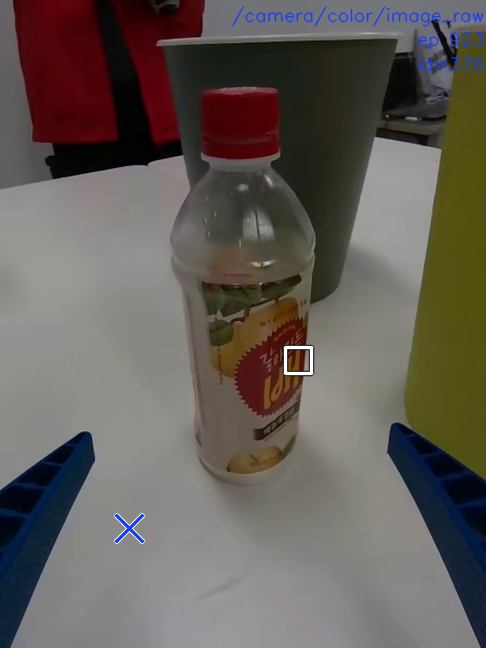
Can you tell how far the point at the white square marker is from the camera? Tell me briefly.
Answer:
About 21.0 cm.
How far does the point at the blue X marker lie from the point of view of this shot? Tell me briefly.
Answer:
About 22.1 cm from the camera.
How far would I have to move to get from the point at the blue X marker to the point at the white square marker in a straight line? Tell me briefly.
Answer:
Around 13.3 cm, point to point.
